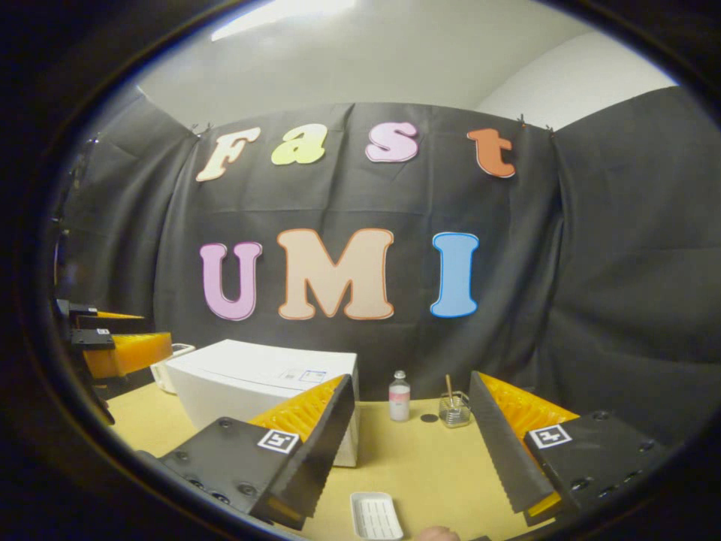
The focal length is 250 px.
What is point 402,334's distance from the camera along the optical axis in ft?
2.362

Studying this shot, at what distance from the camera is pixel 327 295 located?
73.5 cm

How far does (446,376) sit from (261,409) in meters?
0.547

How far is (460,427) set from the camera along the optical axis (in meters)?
0.518

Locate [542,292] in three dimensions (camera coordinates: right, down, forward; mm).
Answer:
(658, 91, 690)

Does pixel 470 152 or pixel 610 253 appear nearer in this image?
pixel 610 253

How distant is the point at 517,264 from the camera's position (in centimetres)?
69.7

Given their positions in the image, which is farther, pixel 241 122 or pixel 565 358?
pixel 241 122

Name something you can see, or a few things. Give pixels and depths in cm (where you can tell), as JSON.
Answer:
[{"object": "white food tray", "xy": [376, 515]}, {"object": "microwave oven", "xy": [265, 394], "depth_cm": 35.3}, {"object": "small bottle", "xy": [399, 396], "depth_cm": 58.5}, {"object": "stick", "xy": [448, 386], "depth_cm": 61.0}, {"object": "table", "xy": [415, 458], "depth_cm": 40.1}]

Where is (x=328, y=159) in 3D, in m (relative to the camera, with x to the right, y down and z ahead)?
(-0.132, -0.445, 0.776)

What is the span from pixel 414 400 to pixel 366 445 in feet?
0.986

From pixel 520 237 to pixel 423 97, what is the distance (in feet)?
5.078

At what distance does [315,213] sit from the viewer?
0.759m

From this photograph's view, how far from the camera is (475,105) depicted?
138.4 centimetres

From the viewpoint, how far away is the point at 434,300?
2.385ft

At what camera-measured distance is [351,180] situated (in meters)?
0.767

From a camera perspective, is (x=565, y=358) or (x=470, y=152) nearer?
(x=565, y=358)

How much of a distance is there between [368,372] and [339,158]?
0.833m
